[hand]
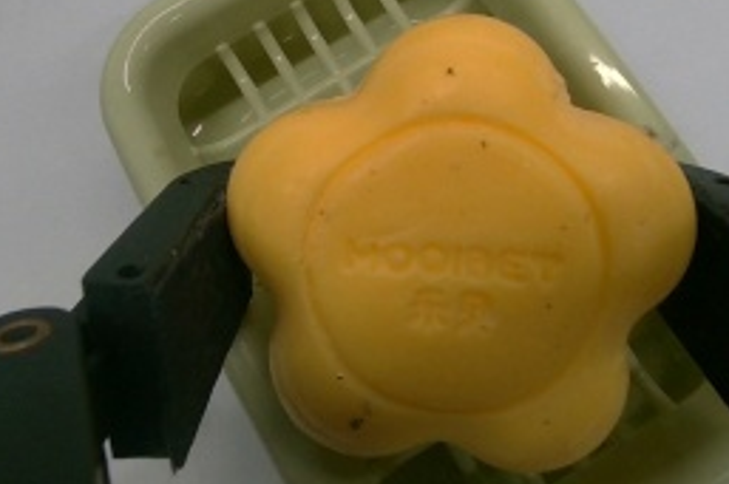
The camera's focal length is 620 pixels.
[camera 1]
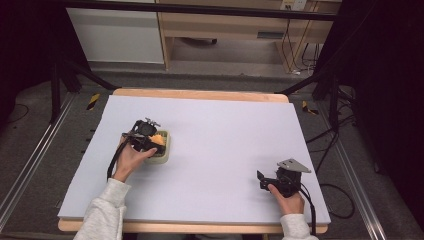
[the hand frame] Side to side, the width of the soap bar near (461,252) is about 0.054 m.
